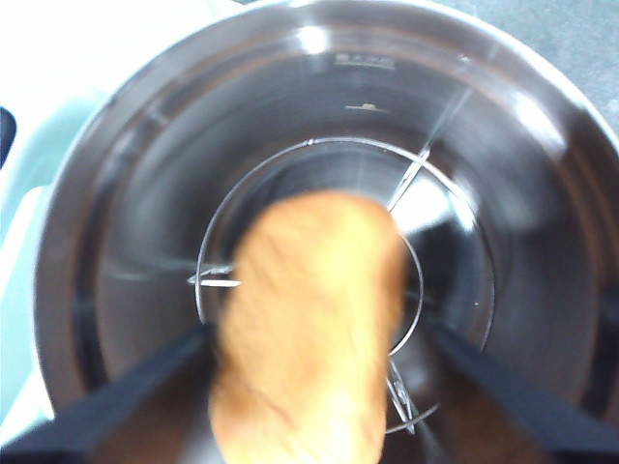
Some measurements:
| nearer to lens (point (163, 173) / point (588, 153)) | point (588, 153) |
| nearer to lens (point (604, 72) / point (233, 430)) | point (233, 430) |
| nearer to lens (point (294, 98) / the orange-brown potato at (309, 320)) | orange-brown potato at (309, 320) |
| point (600, 164) observed depth (millimeters) | 100 |
| true distance point (294, 98) to the orange-brown potato at (309, 320) (millimeters) | 65 |
